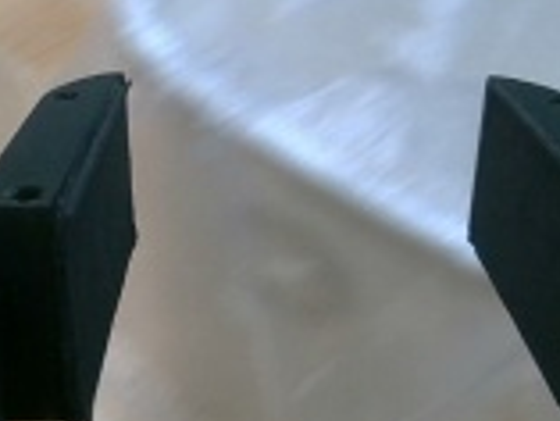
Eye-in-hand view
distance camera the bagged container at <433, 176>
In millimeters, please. 137 mm
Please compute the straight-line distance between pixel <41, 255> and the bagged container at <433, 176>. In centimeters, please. 7.9 cm
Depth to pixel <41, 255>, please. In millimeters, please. 77 mm
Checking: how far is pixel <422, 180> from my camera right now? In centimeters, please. 13.5 cm
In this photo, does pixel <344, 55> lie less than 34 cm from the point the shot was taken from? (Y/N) Y
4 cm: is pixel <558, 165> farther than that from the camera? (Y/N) Y
